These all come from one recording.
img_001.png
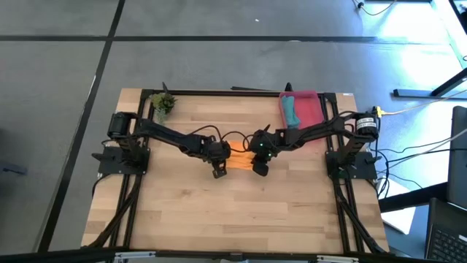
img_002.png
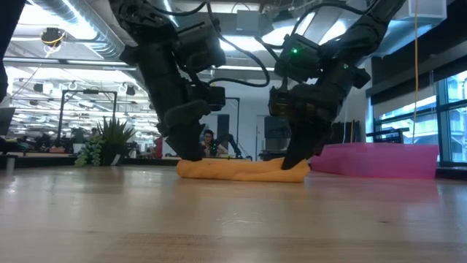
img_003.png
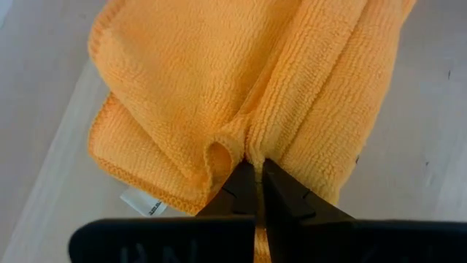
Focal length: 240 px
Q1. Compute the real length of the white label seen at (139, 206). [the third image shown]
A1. I'd guess 0.020 meters.

